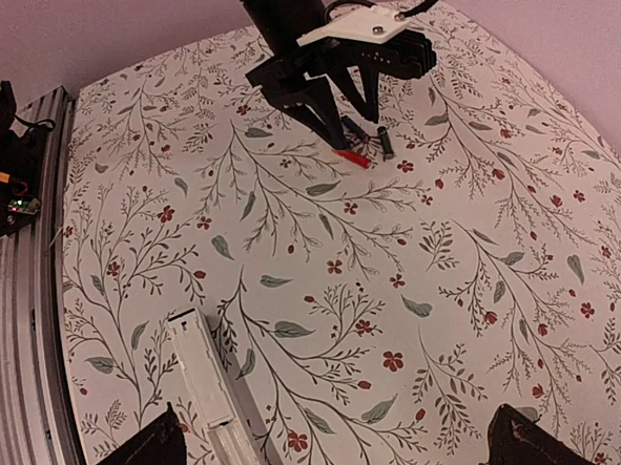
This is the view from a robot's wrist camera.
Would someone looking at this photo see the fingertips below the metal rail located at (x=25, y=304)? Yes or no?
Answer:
yes
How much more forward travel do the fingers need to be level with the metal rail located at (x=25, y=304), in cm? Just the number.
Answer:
17.2
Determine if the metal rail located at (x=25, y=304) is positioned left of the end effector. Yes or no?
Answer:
yes
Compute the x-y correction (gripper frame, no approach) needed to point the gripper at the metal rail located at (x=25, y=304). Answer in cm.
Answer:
left by 32.9 / down by 8.8
